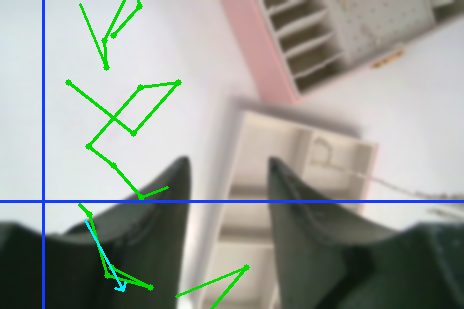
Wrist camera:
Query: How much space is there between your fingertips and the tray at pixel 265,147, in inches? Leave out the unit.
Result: 8.9
